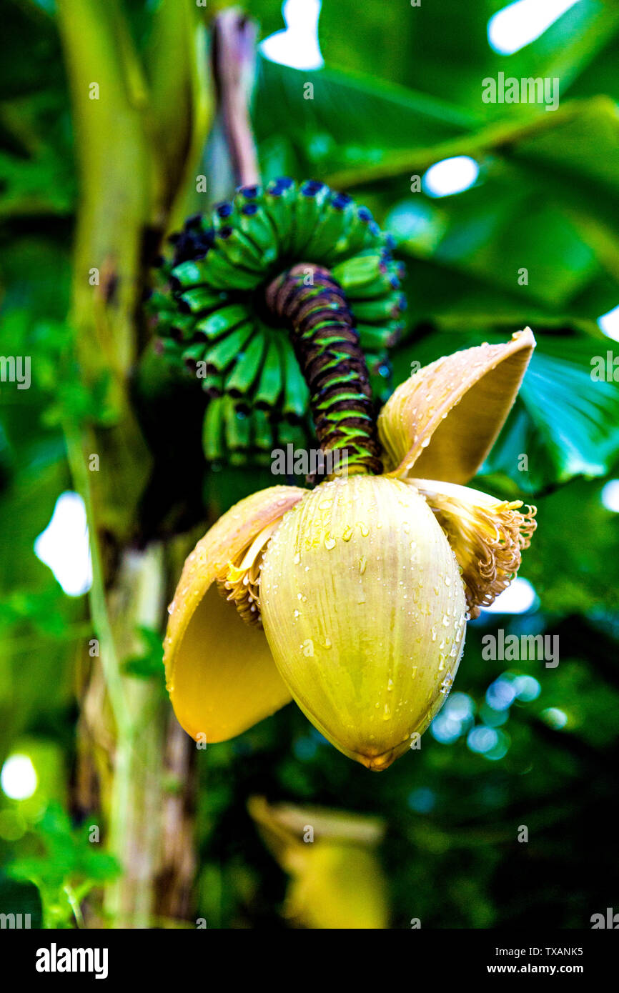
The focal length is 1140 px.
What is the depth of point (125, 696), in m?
1.16
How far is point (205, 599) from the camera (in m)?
0.76
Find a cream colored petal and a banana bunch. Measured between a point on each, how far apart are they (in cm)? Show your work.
Cream colored petal: at (219, 634), depth ≈ 77.7 cm
Banana bunch: at (242, 318), depth ≈ 92.5 cm
Offset in the image plane ≈ 23.7 cm
Depth offset = 92.5 - 77.7 = 14.8 cm
Total distance = √(offset in the image plane² + depth offset²) = √(23.7² + 14.8²) = 27.9 cm
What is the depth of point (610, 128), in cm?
130.2
